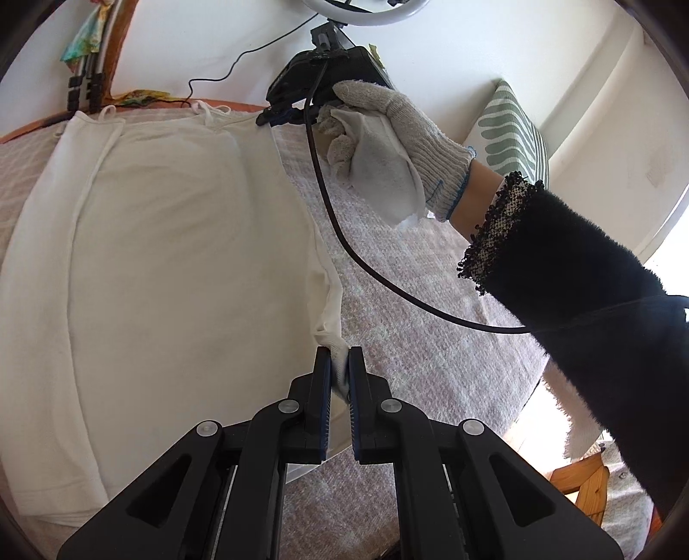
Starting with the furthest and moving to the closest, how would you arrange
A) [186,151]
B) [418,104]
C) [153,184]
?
[418,104] → [186,151] → [153,184]

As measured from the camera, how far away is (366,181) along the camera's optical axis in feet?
0.617

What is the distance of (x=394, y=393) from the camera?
17.2 centimetres

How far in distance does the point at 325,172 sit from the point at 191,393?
0.966ft

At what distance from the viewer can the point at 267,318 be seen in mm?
159

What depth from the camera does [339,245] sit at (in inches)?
9.61

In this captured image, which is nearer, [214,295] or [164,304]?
[164,304]

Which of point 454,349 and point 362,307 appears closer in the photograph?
point 362,307

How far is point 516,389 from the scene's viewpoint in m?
0.241

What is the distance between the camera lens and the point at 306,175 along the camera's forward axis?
30.1 centimetres

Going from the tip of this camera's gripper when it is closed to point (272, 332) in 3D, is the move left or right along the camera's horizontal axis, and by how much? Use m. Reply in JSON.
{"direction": "left", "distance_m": 0.040}

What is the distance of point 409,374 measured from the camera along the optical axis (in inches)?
7.44

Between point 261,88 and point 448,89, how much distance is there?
509 millimetres

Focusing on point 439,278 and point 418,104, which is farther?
point 418,104

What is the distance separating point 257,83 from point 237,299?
1.552ft

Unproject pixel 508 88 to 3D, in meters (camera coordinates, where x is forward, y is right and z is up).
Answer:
(0.531, 0.537, 0.625)

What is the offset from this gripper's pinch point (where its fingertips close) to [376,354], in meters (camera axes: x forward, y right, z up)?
(0.056, 0.027, -0.016)

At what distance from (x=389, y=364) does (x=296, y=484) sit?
0.353ft

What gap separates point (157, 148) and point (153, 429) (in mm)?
281

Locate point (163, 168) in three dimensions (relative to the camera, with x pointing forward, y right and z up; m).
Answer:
(0.198, -0.173, 0.114)

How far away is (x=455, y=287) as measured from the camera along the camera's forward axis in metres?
0.294

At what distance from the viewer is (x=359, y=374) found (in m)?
0.099

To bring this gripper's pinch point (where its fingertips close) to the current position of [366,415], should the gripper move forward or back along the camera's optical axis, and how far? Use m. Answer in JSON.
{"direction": "back", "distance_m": 0.053}

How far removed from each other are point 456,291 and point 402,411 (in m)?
0.245

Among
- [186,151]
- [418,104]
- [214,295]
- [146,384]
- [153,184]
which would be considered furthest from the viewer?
[418,104]

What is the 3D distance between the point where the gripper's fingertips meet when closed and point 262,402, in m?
0.050

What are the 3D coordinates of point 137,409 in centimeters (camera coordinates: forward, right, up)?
(9.4, -10.4, -6.4)
